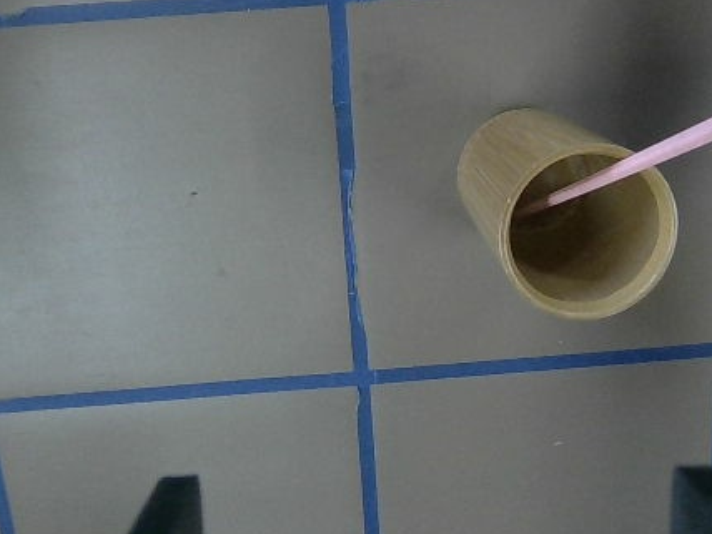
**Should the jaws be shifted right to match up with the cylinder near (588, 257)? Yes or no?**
yes

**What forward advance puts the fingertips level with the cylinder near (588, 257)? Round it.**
10 inches

